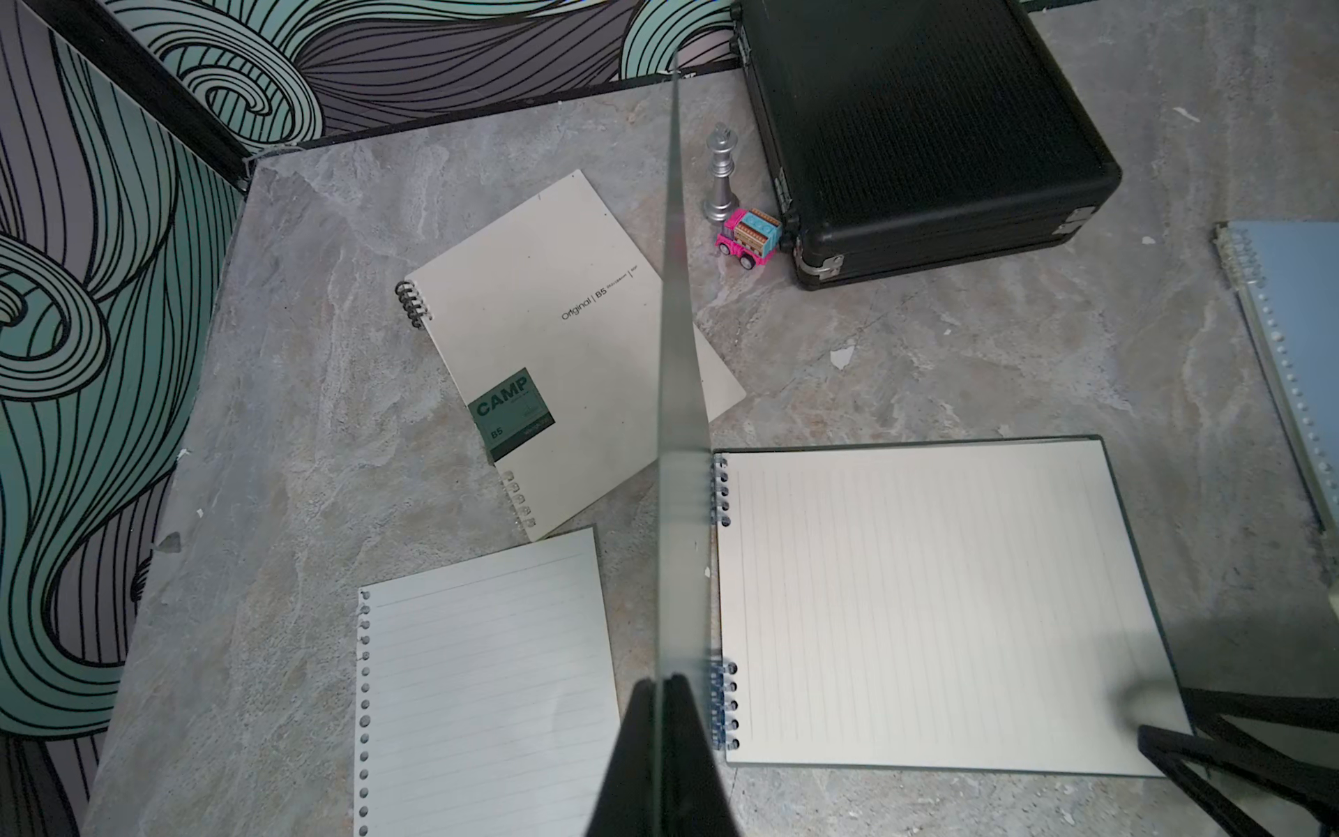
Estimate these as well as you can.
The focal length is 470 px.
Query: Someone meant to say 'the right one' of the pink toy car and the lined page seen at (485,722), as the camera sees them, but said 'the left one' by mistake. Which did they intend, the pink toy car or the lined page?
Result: the pink toy car
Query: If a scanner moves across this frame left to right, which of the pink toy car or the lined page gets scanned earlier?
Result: the lined page
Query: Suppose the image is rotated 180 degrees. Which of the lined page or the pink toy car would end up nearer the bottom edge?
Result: the pink toy car
